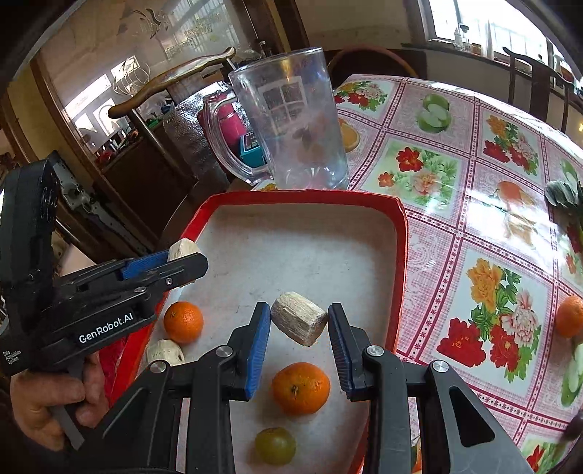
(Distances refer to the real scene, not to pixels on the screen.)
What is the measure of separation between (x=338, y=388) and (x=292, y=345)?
0.045 m

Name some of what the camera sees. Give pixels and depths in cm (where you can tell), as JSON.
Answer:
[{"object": "green grape", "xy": [275, 446]}, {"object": "clear pitcher", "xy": [292, 120]}, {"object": "floral tablecloth", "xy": [456, 175], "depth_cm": 19.6}, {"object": "red-rimmed tray", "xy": [399, 255]}]

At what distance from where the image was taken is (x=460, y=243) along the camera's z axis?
0.523 feet

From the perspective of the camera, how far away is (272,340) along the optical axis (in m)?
0.157

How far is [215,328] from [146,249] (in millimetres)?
1139

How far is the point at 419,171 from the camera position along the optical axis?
21.7cm

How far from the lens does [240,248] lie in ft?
0.713

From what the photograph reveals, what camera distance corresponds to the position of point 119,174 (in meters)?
0.743

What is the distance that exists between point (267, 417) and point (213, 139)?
0.780 ft

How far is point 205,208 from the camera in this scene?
23.8 centimetres

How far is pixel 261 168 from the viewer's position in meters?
0.227

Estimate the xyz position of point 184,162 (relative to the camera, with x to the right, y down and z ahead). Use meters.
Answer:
(-0.318, -0.248, 0.541)

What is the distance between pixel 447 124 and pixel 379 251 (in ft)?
0.735

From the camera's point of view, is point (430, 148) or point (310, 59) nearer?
point (310, 59)

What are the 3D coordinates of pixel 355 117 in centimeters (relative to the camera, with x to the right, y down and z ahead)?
(8.0, -18.2, 26.2)

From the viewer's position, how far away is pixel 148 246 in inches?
40.71

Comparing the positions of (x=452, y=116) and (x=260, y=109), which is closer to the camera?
(x=260, y=109)

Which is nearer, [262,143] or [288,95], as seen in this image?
[288,95]
